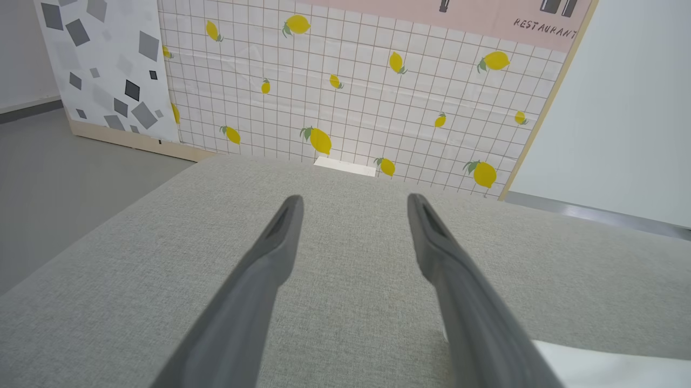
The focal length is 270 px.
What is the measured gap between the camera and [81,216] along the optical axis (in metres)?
0.75

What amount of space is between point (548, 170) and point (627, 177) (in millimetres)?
302

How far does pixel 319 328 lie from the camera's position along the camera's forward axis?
20.0 cm

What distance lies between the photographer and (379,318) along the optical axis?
0.21m

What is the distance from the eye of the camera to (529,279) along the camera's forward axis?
27.1 centimetres

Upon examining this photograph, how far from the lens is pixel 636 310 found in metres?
0.25

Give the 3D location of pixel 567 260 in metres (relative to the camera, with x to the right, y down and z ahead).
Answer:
(0.265, 0.091, 0.307)

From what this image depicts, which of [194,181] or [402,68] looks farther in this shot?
[402,68]

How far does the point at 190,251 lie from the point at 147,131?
102.2cm

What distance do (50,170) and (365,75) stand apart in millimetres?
1160

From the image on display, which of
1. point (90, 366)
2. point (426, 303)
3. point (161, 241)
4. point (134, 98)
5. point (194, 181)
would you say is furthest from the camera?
point (134, 98)

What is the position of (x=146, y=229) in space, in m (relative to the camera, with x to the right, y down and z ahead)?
(-0.206, 0.047, 0.270)

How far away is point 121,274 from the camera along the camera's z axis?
0.22m

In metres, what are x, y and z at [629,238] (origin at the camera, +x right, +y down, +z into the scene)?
(0.430, 0.083, 0.378)

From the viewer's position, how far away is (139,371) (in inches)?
6.30

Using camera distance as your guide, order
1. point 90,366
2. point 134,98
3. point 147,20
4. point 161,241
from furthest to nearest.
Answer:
point 134,98
point 147,20
point 161,241
point 90,366

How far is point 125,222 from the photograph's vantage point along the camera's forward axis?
279 millimetres

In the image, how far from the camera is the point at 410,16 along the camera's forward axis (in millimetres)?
706

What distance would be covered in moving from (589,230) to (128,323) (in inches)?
21.81

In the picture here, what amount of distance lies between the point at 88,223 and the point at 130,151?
449 millimetres

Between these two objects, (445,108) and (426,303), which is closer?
(426,303)

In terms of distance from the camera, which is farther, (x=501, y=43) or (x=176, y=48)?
(x=176, y=48)

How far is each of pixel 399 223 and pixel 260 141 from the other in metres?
0.76
